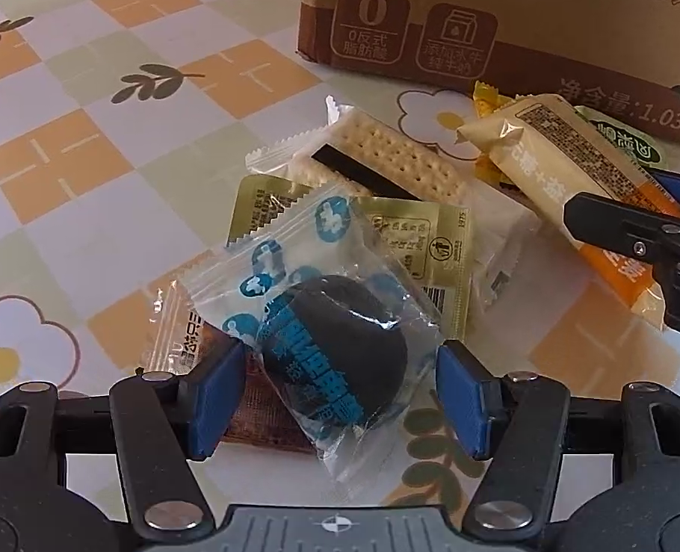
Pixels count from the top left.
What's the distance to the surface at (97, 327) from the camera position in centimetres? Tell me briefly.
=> I'd say 19.4 cm.
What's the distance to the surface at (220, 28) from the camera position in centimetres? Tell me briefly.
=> I'd say 31.6 cm.
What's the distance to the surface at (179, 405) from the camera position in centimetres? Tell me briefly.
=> I'd say 9.6 cm.
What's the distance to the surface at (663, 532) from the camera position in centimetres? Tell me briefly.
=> I'd say 5.5 cm.
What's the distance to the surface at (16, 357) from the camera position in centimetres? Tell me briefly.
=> I'd say 18.1 cm.
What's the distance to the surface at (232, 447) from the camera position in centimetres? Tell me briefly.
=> I'd say 17.5 cm.
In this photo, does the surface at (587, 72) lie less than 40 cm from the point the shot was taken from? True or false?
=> true
